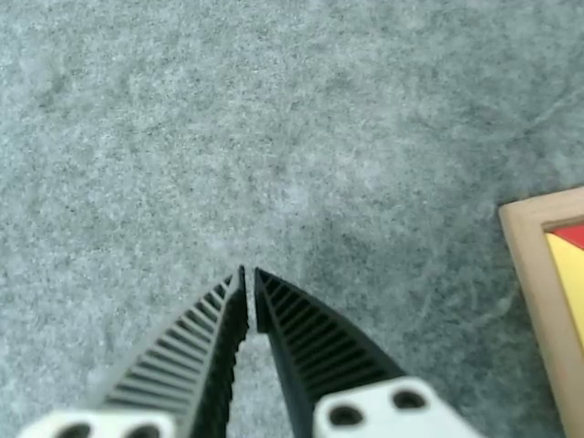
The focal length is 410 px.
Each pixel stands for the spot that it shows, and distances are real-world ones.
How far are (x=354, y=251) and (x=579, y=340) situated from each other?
0.254ft

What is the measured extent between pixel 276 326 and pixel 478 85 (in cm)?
12.1

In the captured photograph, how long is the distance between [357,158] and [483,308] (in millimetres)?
72

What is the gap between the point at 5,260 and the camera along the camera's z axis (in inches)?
7.30

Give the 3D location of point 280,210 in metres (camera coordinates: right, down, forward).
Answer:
(-0.005, -0.007, 0.165)

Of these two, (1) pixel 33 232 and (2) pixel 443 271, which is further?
(1) pixel 33 232

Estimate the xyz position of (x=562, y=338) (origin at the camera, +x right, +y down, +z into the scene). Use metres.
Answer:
(0.087, 0.036, 0.132)

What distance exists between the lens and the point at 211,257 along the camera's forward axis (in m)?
0.168

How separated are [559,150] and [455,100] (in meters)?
0.041

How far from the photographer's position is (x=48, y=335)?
0.176m

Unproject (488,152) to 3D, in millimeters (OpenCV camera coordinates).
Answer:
(72, -27, 153)

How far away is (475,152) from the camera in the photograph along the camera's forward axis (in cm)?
15.4

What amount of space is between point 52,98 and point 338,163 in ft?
0.458

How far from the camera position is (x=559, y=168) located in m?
0.147

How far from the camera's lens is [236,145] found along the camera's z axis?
0.173 m

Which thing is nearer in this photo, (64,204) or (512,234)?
(512,234)

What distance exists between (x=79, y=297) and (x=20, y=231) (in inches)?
1.73

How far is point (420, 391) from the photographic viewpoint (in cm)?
7.5

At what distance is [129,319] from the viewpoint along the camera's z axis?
0.170 m

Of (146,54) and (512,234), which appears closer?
(512,234)

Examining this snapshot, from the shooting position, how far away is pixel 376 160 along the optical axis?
0.528 ft
